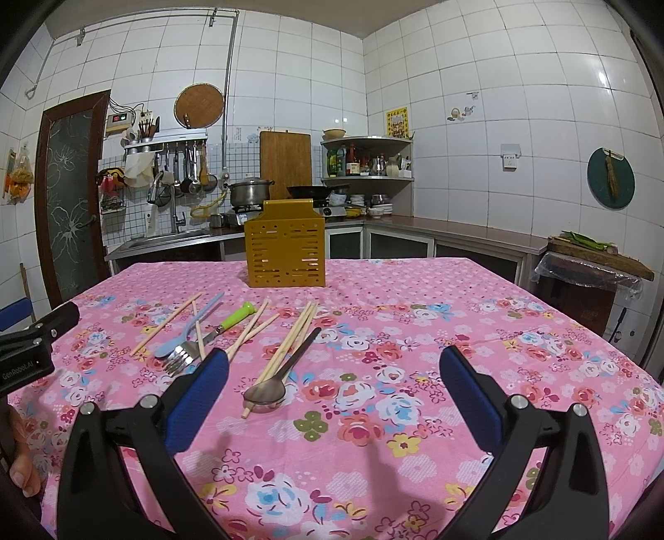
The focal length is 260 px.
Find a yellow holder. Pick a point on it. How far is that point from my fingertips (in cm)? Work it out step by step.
Where the fingertips would meet: pixel (334, 343), depth ≈ 12.9 cm
Yellow holder: pixel (284, 241), depth ≈ 46.4 cm
Forward = object depth - fingertip depth = 46.4 - 12.9 = 33.5 cm
Right of the fingertips ≈ -8.9 cm
Down from the fingertips ≈ -9.5 cm
Straight-line distance = √(forward² + right² + down²) = √(33.5² + (-8.9)² + (-9.5)²) = 35.9 cm
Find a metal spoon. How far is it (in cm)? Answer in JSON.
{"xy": [270, 391], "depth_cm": 19.8}
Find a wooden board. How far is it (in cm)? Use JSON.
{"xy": [284, 152], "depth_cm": 178.2}
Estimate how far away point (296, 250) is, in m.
0.471
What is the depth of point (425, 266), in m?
0.614
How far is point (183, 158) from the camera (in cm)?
135.9
